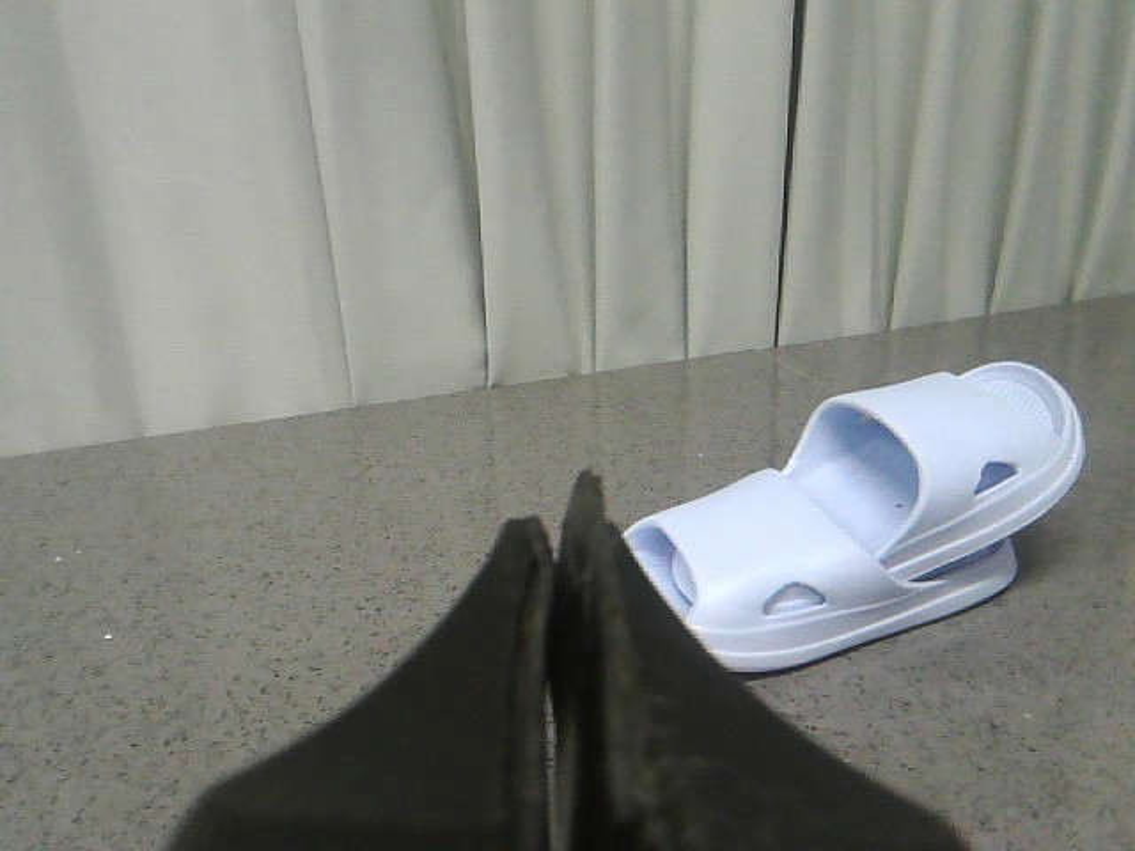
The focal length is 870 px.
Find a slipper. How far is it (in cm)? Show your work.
Pixel: (876, 536)
Edge pixels: (827, 401), (903, 628)
Apparent size = √((903 − 827)² + (628 − 401)²) = 239 px
Actual size ≈ 12.1 cm
Distance from the camera = focal length × actual size / apparent size = 870 × 12.1 / 239 = 44.0 cm
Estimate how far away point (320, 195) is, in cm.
66.8
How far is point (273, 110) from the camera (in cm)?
64.0
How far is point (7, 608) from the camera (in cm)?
48.1
